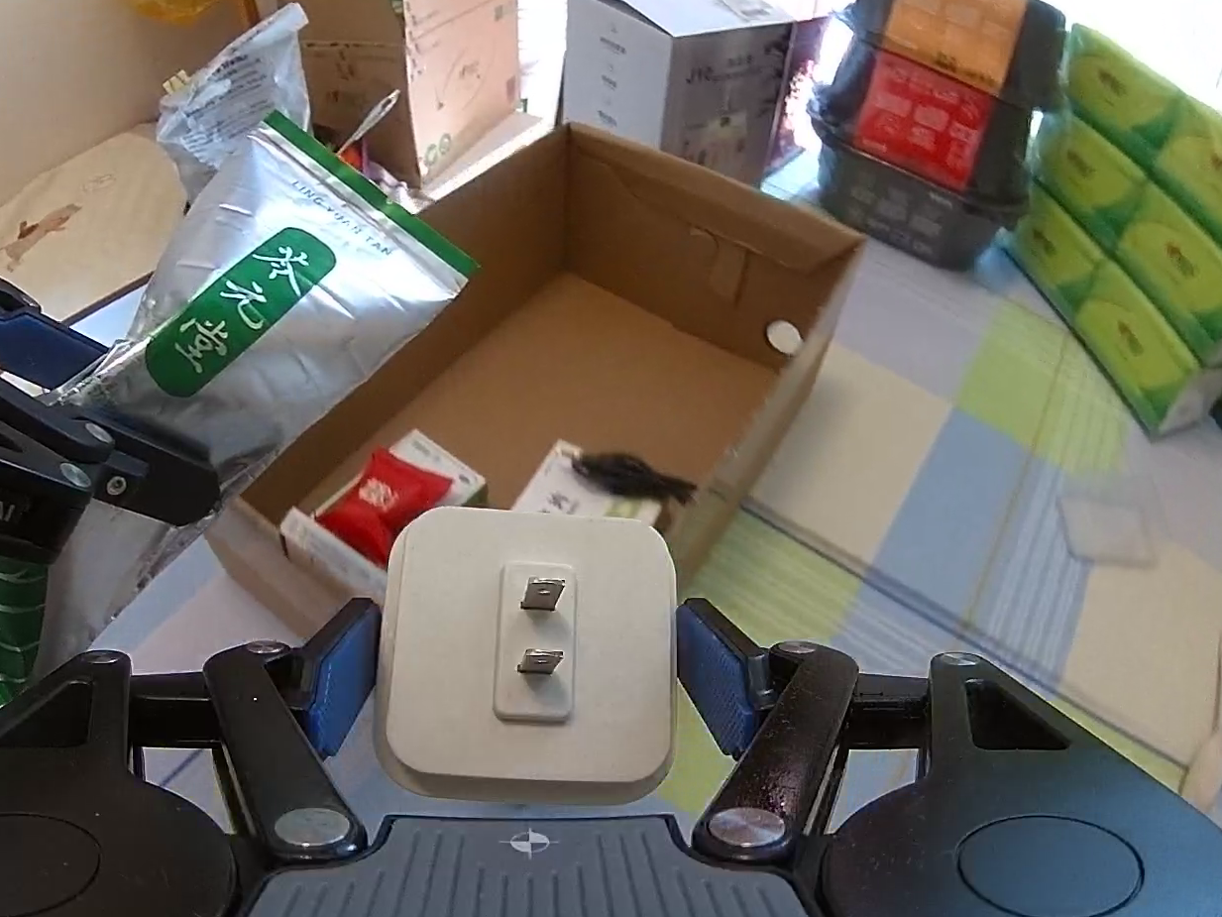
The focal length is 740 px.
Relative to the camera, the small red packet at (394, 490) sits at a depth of 0.363 m.
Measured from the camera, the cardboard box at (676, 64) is 0.472 m away.
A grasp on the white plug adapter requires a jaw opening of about 0.052 m.
